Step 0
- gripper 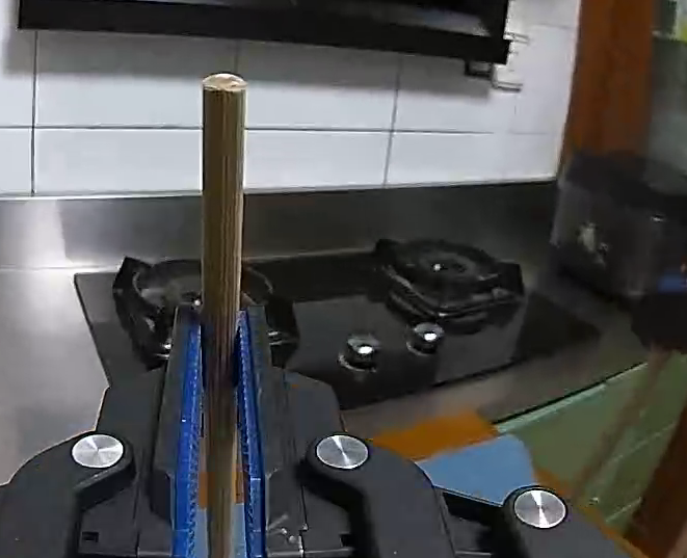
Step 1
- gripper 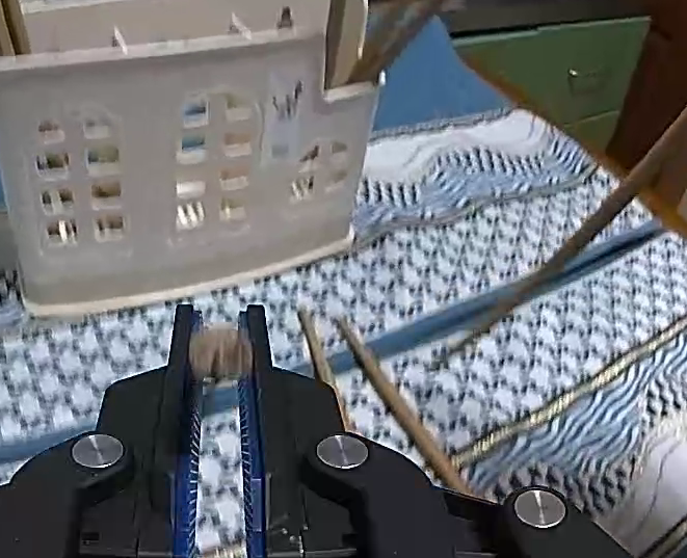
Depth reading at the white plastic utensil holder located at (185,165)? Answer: 28 cm
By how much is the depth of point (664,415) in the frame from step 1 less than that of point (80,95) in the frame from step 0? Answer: 57 cm
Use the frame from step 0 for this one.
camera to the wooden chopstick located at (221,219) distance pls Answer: 10 cm
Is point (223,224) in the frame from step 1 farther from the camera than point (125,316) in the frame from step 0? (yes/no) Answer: no
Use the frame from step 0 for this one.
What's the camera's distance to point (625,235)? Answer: 109 cm
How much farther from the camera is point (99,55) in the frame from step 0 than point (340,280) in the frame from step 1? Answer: 52 cm
